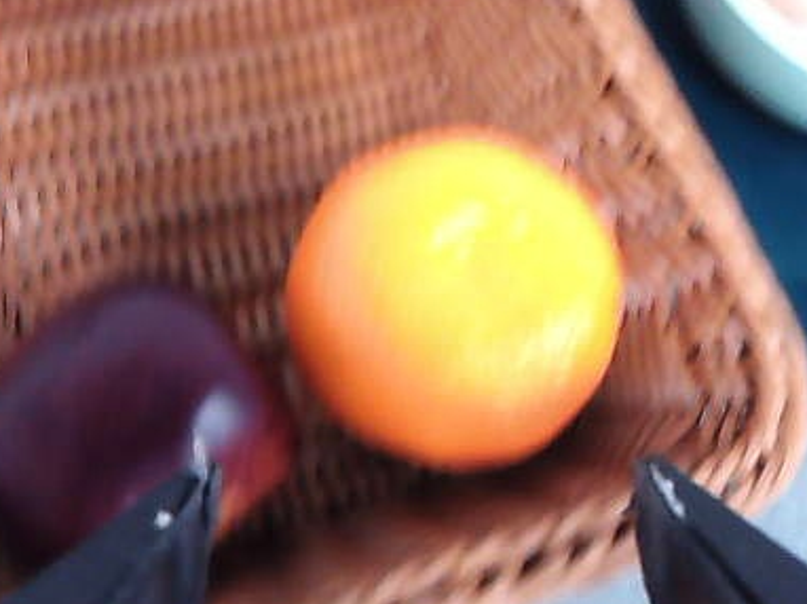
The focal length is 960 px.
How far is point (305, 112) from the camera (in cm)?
27.7
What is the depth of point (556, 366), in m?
0.199
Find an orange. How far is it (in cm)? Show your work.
Location: (457, 275)
Opposite edges: (306, 224), (603, 372)
Span in the image = √((603 - 306)² + (372 - 224)²) = 332 px
Physical span ≈ 7.3 cm
Depth = focal length · physical span / span in the image = 960 · 7.3 / 332 = 21.1 cm
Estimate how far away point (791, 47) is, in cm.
24.6
